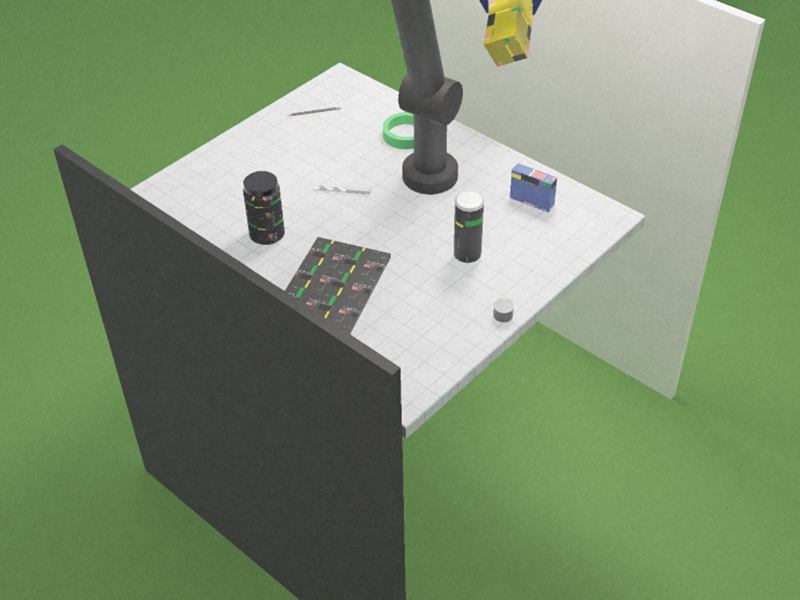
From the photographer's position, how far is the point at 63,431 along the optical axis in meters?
2.859

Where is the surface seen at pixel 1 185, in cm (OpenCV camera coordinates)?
(-126.2, -36.3, 357.2)

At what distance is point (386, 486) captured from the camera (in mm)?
1891

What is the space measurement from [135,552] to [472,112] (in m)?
1.336

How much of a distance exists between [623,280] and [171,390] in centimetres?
114.1

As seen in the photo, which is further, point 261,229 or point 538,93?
point 538,93

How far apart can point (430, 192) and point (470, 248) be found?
214 mm

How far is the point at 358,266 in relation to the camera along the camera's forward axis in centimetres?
207.5

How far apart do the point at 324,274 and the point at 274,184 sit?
18.7cm

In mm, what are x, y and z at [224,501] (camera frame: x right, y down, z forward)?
(-388, 445, 2493)

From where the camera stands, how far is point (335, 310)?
1994 millimetres

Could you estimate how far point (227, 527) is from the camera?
257.6cm

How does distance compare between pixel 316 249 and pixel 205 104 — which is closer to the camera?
pixel 316 249

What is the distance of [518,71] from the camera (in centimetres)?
263.9

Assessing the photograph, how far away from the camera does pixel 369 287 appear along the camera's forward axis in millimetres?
2035

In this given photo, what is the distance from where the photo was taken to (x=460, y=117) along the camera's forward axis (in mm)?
2868

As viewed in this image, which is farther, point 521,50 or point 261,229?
point 521,50
